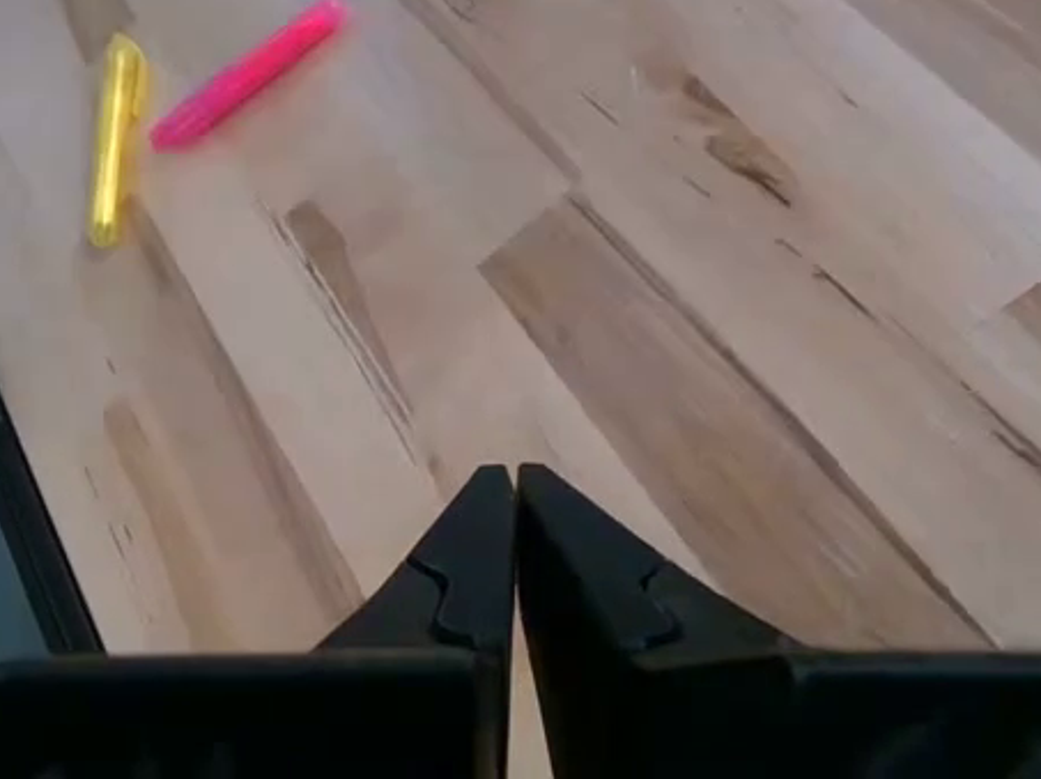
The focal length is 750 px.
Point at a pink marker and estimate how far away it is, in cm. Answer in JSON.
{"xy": [201, 111], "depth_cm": 28.2}
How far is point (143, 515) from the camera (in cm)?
26.3
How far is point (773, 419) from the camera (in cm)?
20.0
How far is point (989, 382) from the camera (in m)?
0.185
